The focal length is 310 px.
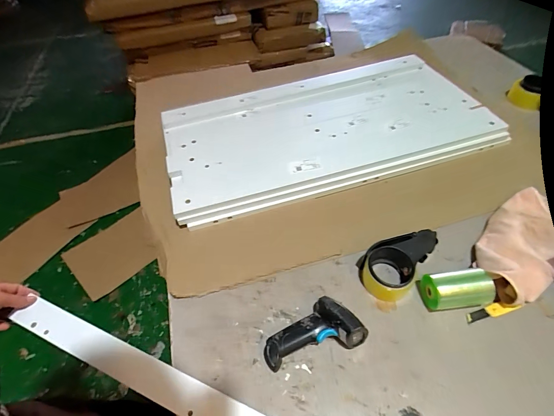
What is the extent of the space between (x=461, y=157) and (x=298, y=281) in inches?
19.53

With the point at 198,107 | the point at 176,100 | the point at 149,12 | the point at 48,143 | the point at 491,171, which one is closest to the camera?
the point at 491,171

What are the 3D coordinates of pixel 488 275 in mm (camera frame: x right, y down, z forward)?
(346, 110, 512)

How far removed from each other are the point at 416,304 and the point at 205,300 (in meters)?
0.37

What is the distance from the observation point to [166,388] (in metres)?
0.45

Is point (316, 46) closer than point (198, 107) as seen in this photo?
No

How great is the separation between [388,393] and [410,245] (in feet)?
0.78

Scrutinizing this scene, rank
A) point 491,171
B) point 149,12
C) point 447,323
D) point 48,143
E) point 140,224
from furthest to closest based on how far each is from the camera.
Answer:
point 48,143 > point 149,12 > point 140,224 > point 491,171 > point 447,323

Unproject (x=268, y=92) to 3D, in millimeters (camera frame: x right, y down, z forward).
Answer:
(-24, -323, 873)

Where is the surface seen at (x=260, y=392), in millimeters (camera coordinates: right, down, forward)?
(-24, 273, 463)

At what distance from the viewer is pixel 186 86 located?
1025mm

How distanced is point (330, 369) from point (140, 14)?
2229mm

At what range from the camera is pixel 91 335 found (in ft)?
1.65

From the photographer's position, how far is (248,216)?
661mm

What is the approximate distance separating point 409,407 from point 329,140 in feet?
1.73

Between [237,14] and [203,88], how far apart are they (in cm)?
100.9

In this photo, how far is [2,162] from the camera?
6.122 ft

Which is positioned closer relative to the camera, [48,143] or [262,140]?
[262,140]

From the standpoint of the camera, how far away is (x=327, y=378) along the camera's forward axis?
18.63 inches

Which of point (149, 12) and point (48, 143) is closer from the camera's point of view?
point (149, 12)

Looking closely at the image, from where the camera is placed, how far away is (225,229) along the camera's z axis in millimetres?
648

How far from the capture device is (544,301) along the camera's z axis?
0.53m

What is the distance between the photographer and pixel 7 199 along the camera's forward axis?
67.25 inches
